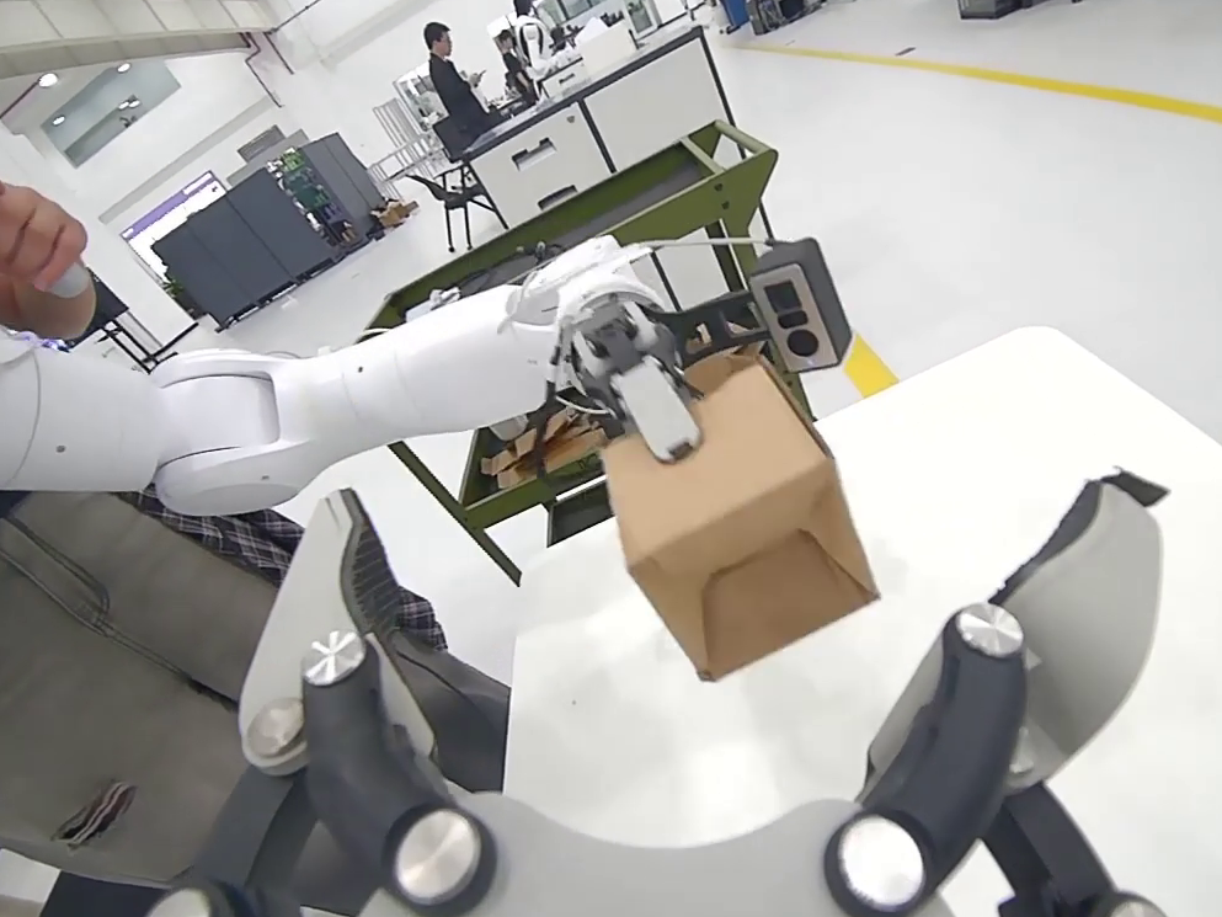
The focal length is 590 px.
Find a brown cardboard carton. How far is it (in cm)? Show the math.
Pixel: (738, 539)
Opposite edges: (628, 563), (830, 459)
Size in pixels = sqrt((830 - 628)**2 + (563 - 459)**2) = 227 px
Physical size ~ 7.7 cm
Depth = focal length * physical size / size in pixels = 590 * 7.7 / 227 = 20.0 cm
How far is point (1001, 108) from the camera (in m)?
1.95
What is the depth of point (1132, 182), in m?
1.42
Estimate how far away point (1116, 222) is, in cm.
135.8
